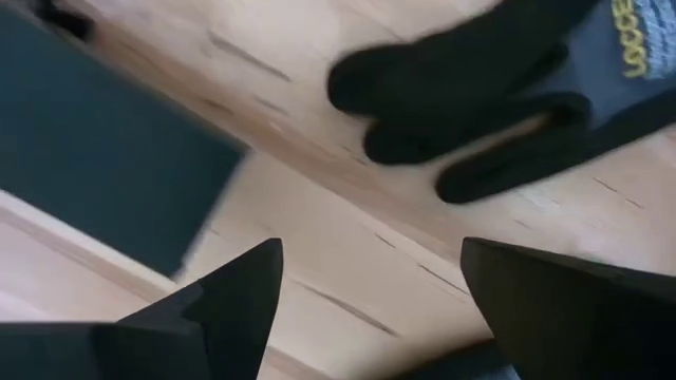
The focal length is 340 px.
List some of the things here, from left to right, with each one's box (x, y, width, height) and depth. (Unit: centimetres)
1. dark green board: [0, 6, 243, 268], 9.9 cm
2. black work glove: [33, 0, 61, 41], 13.4 cm
3. black work glove: [327, 0, 272, 129], 11.5 cm
4. black work glove: [330, 0, 346, 203], 12.5 cm

